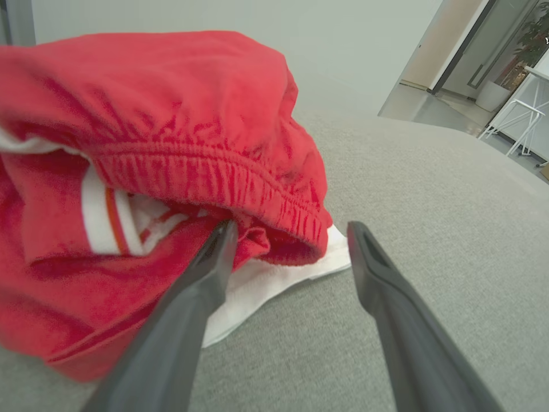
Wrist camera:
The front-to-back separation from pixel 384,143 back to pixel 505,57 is 3.3m.
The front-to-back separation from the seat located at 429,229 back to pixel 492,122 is 2.7m.
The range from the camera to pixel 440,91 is 3.8m.
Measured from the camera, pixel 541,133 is 2.7m away.
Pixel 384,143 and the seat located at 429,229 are 0.2m apart.
